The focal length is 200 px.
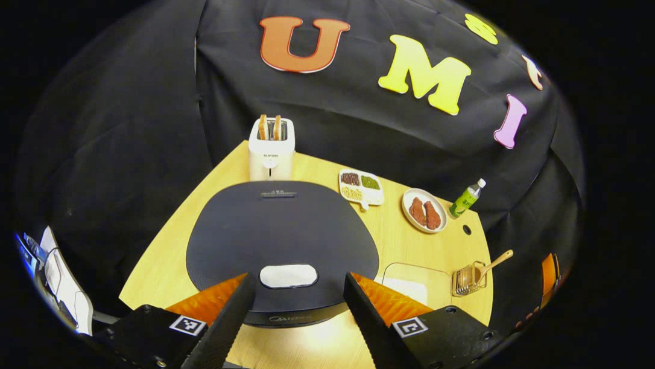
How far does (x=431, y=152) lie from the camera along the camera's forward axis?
2.313 feet

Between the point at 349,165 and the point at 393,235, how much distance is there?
1.338ft

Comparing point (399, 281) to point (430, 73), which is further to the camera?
point (430, 73)

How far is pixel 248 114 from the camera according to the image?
0.673 meters

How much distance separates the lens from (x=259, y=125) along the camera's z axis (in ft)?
1.614

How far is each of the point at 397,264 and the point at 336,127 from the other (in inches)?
22.06

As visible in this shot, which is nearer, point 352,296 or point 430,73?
point 352,296

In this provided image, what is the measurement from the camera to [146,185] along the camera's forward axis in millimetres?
521

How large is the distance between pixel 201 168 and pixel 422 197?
0.971 meters

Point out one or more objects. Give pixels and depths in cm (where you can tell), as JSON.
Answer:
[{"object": "wooden spoon", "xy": [494, 263]}, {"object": "green bottle", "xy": [467, 197], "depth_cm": 56.1}, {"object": "divided dish", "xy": [361, 187], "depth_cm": 62.3}, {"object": "rice cooker", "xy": [278, 227]}, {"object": "wire chopstick holder", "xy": [468, 279]}, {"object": "pale oval button", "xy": [289, 276]}]

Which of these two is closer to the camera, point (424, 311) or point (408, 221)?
point (424, 311)

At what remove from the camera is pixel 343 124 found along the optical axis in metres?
0.691

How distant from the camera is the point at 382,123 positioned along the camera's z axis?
2.201 ft

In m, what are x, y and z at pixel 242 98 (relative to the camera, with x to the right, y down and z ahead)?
(-0.314, -0.383, 0.621)

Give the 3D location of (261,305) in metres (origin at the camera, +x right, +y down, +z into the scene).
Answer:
(-0.050, 0.109, 0.118)

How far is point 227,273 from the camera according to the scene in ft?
0.443

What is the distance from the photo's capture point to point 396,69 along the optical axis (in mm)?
525

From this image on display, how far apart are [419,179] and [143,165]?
1151mm
